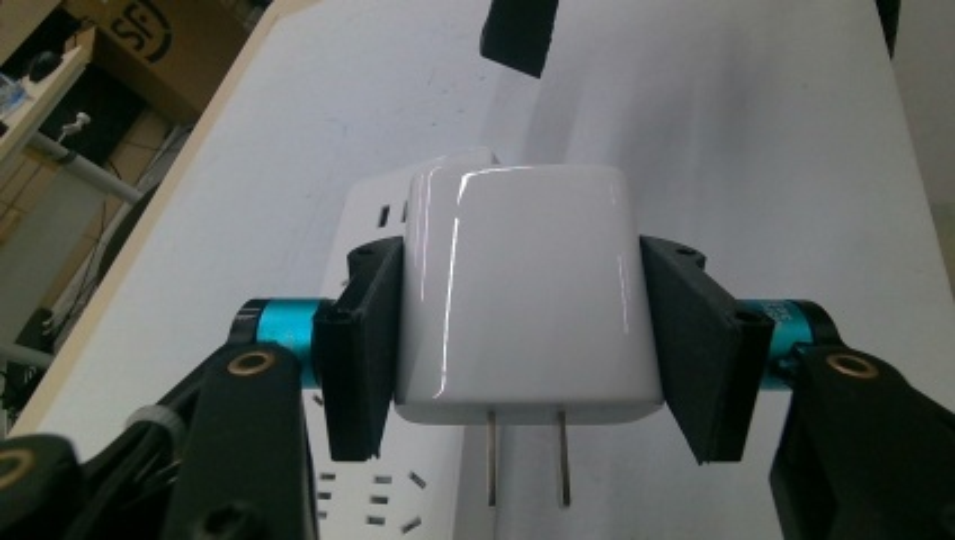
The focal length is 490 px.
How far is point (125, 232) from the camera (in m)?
1.008
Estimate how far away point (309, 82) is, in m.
0.423
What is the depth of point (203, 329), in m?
0.314
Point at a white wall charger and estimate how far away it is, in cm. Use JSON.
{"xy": [523, 298], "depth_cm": 7.9}
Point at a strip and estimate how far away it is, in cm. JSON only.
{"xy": [372, 496], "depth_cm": 16.8}
